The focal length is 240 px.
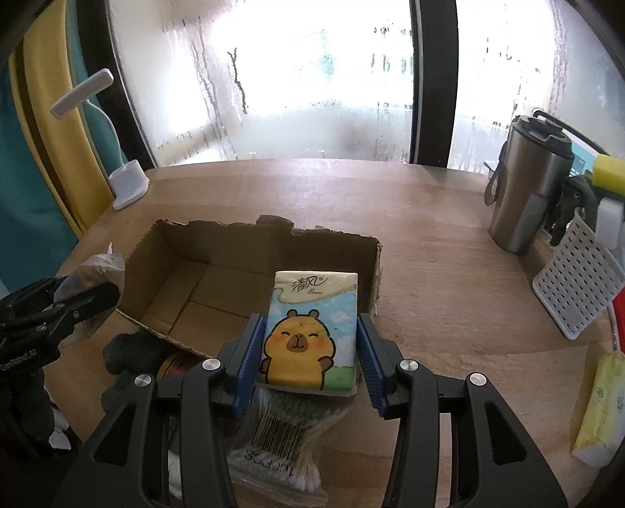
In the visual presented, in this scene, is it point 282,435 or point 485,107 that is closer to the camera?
point 282,435

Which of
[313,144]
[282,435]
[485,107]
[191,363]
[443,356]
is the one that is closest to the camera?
[282,435]

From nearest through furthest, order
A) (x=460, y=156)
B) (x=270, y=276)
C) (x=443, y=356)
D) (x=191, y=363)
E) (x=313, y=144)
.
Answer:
(x=191, y=363), (x=443, y=356), (x=270, y=276), (x=460, y=156), (x=313, y=144)

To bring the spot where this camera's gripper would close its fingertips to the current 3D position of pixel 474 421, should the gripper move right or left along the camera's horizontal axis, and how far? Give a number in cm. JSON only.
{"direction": "right", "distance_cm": 4.7}

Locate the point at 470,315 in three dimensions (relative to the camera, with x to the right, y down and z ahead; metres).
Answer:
(0.162, 0.060, 0.196)

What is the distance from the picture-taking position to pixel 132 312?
0.211 meters

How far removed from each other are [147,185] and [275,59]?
409 millimetres

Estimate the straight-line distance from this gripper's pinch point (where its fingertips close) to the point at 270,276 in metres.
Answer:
0.136

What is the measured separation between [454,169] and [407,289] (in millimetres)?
307

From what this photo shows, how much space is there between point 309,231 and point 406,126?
376 mm

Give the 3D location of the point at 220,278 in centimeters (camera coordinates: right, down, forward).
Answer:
(-10.1, 2.6, 26.3)

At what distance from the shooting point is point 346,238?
0.645 ft

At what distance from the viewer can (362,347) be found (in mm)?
98

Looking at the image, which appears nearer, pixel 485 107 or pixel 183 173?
pixel 485 107

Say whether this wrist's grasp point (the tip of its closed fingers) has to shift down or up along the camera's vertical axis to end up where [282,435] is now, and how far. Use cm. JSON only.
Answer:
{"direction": "down", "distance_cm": 8.4}

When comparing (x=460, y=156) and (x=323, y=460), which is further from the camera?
(x=460, y=156)

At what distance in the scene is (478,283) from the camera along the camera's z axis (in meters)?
0.217

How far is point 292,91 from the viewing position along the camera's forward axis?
0.404m

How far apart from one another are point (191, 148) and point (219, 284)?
49.8 centimetres

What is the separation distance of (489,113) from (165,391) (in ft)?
1.782

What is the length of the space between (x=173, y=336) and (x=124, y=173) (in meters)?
0.454

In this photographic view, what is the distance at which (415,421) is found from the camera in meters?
0.050

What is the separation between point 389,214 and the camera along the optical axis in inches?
12.22

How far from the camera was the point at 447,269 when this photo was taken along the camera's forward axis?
0.237 m

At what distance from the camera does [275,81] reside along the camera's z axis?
0.390 meters

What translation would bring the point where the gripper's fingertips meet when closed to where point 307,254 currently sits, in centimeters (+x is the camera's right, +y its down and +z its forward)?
(-0.2, -3.8, 9.2)

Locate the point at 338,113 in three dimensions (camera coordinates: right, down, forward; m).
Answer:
(0.060, -0.289, 0.425)
